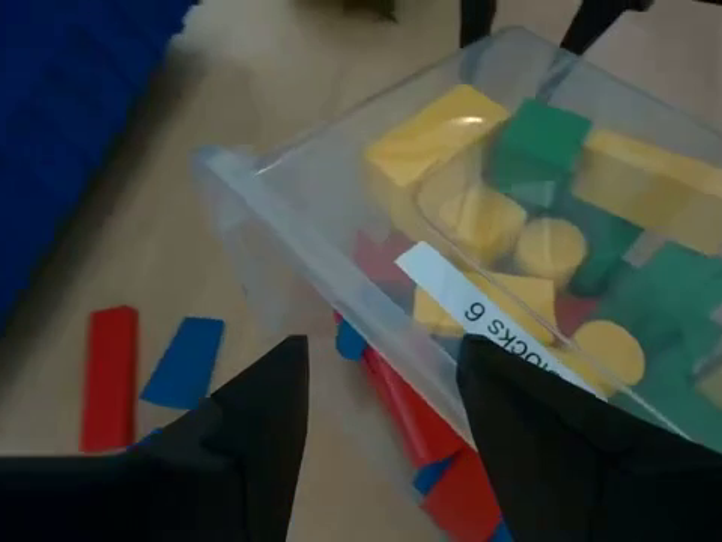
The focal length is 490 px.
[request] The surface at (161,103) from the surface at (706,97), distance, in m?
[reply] 0.387
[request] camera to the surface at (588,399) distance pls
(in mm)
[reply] 76
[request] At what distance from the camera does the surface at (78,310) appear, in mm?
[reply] 319
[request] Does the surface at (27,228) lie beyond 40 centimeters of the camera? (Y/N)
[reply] N
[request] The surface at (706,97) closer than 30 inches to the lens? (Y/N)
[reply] Y
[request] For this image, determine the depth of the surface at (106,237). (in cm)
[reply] 34.0
